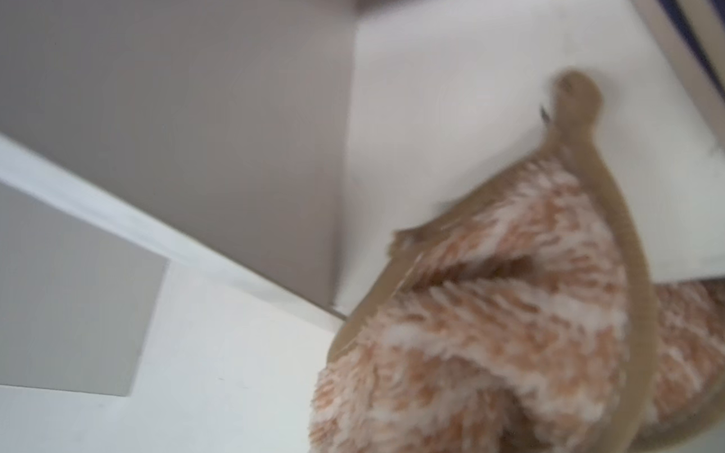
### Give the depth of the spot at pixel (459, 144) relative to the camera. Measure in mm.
about 123 millimeters

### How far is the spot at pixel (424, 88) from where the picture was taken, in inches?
about 6 inches

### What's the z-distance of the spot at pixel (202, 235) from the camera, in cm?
about 8 centimeters

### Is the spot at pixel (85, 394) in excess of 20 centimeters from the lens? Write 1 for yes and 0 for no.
1

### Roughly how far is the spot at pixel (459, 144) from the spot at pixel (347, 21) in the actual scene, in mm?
about 91 millimeters

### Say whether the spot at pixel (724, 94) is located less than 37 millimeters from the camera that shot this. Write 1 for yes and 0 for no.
0

